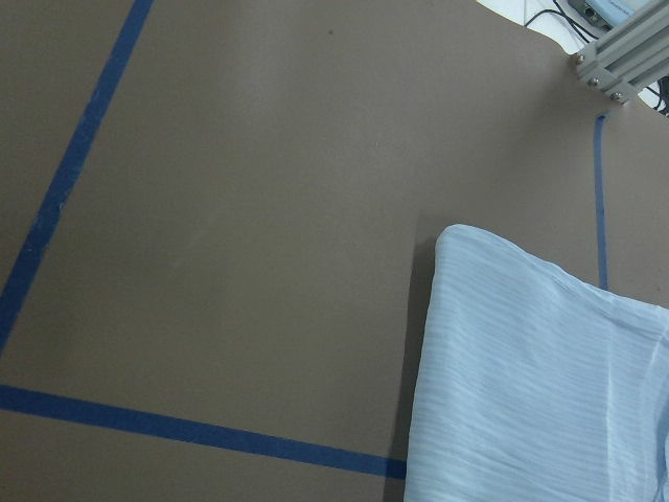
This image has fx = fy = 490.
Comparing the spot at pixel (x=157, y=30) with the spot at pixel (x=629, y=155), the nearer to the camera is the spot at pixel (x=157, y=30).
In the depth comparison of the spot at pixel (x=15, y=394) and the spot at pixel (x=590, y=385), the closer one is the spot at pixel (x=15, y=394).
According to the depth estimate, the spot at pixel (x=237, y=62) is 31.4 cm from the camera.
